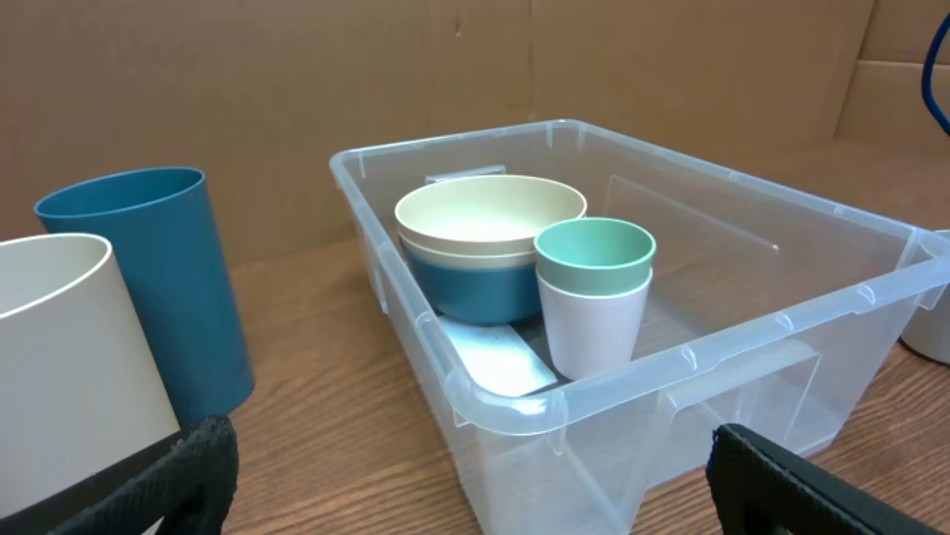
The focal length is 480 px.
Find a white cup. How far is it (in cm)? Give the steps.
Pixel: (591, 321)
Endpoints: (545, 329), (640, 323)
Size in the image = √((640 − 545)² + (329 − 323)²) = 95 px
Physical size ≈ 6.2 cm
Depth = focal length × physical size / size in the image = 480 × 6.2 / 95 = 31.3 cm
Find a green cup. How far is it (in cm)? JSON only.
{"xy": [595, 250], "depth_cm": 34.1}
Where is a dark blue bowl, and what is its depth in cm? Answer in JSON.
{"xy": [480, 296], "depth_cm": 38.4}
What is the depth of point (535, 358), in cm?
38.0
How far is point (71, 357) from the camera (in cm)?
19.9
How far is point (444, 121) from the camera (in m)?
0.605
